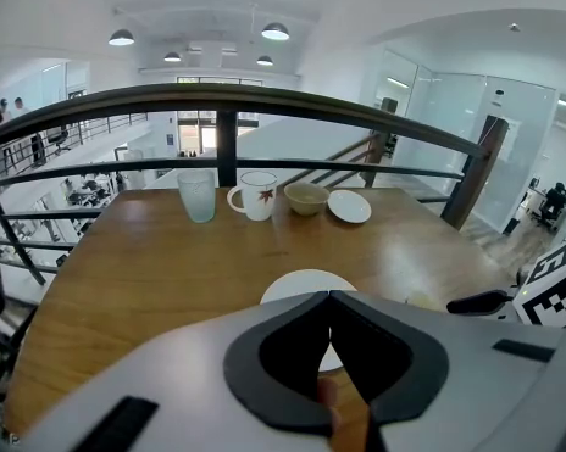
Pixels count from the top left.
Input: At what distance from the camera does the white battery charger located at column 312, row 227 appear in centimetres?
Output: No white battery charger in view, so I can't say.
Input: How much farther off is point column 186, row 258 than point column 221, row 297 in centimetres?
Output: Point column 186, row 258 sits 5.2 centimeters further back.
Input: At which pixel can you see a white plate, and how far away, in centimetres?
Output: column 297, row 284, 28.2 centimeters
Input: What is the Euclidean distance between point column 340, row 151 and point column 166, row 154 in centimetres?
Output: They're about 470.0 centimeters apart.
